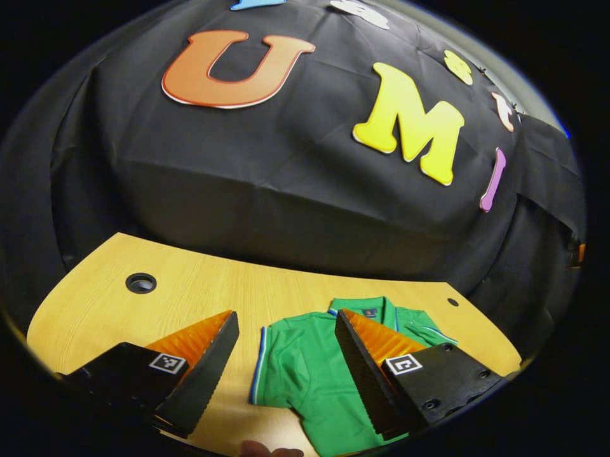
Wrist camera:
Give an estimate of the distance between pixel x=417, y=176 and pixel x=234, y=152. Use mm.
A straight line from pixel x=417, y=176 to pixel x=234, y=152 would be 412 millimeters long.

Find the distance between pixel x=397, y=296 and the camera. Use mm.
Looking through the camera, pixel x=397, y=296 is about 445 millimeters away.

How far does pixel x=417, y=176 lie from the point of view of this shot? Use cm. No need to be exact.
The distance between the lens and pixel x=417, y=176 is 42 centimeters.

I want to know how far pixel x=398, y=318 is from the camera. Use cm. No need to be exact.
Along the camera's viewing axis, pixel x=398, y=318 is 35 centimeters out.

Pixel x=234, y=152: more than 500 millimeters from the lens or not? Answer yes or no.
No

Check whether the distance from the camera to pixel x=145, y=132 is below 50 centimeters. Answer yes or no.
Yes

